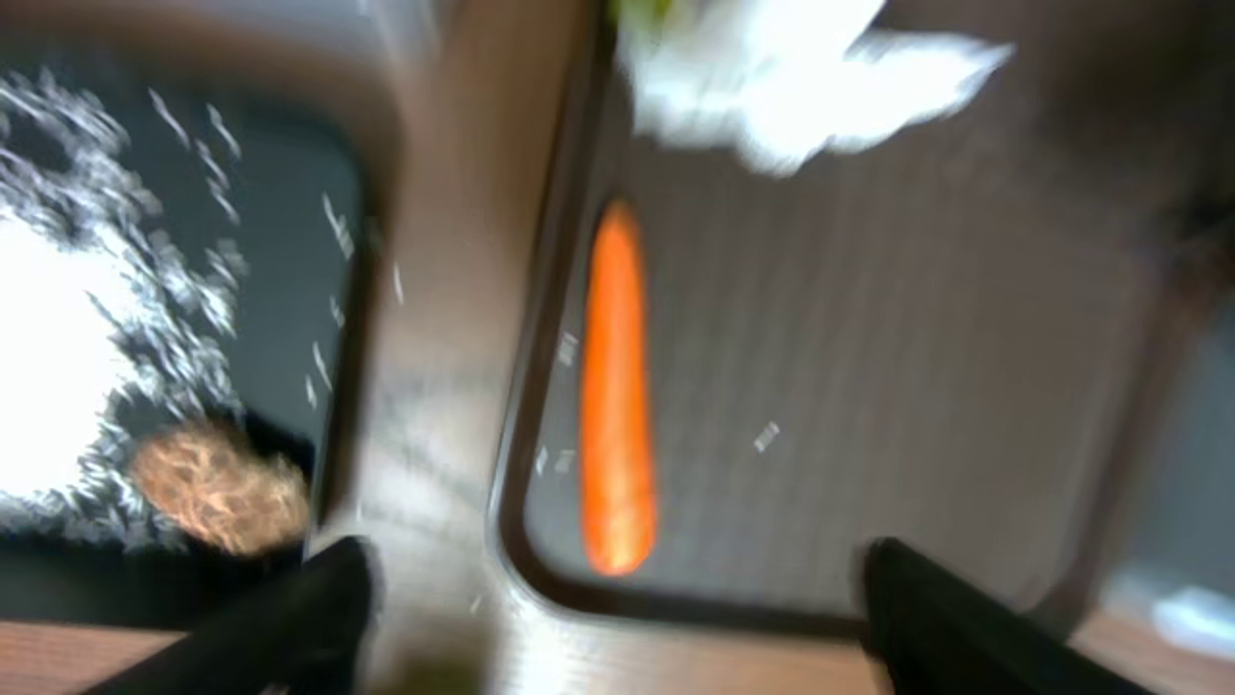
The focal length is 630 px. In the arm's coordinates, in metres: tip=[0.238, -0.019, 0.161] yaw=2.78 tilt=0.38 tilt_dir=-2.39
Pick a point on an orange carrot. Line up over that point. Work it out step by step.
Orange carrot: pixel (614, 416)
Spot straight below the gripper: (548, 381)
Error right in the picture ≈ 0.024 m
Error up in the picture ≈ -0.010 m
Picture right, in the arm's axes = (cos(yaw), sin(yaw)) = (cos(2.78), sin(2.78)) = (-0.935, 0.354)
Picture up, in the arm's axes = (-sin(yaw), cos(yaw)) = (-0.354, -0.935)
Move = error right × picture right + error up × picture up = 0.024 × (-0.935, 0.354) + (-0.010) × (-0.354, -0.935) = (-0.019, 0.018) m
New position = tip + move = (0.238, -0.019) + (-0.019, 0.018) = (0.219, -0.001) m
Distance to move = √((-0.019)² + 0.018²) = 0.026 m
Lined up before moving (within 0.02 m)? 0.026 ≥ 0.02, so no
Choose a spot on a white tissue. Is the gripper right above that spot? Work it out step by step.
White tissue: pixel (765, 76)
Spot straight below the gripper: (548, 381)
Error right in the picture ≈ 0.076 m
Error up in the picture ≈ 0.118 m
Picture right, in the arm's axes = (cos(yaw), sin(yaw)) = (cos(2.78), sin(2.78)) = (-0.935, 0.354)
Picture up, in the arm's axes = (-sin(yaw), cos(yaw)) = (-0.354, -0.935)
Move = error right × picture right + error up × picture up = 0.076 × (-0.935, 0.354) + 0.118 × (-0.354, -0.935) = (-0.113, -0.083) m
New position = tip + move = (0.238, -0.019) + (-0.113, -0.083) = (0.125, -0.102) m
Distance to move = √((-0.113)² + (-0.083)²) = 0.140 m
Lined up (within 0.02 m)? 0.140 ≥ 0.02, so no
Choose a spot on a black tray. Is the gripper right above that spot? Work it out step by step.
Black tray: pixel (911, 300)
Spot straight below the gripper: (548, 381)
Error right in the picture ≈ 0.164 m
Error up in the picture ≈ 0.034 m
Picture right, in the arm's axes = (cos(yaw), sin(yaw)) = (cos(2.78), sin(2.78)) = (-0.935, 0.354)
Picture up, in the arm's axes = (-sin(yaw), cos(yaw)) = (-0.354, -0.935)
Move = error right × picture right + error up × picture up = 0.164 × (-0.935, 0.354) + 0.034 × (-0.354, -0.935) = (-0.165, 0.026) m
New position = tip + move = (0.238, -0.019) + (-0.165, 0.026) = (0.073, 0.007) m
Distance to move = √((-0.165)² + 0.026²) = 0.167 m
Lined up (within 0.02 m)? 0.167 ≥ 0.02, so no
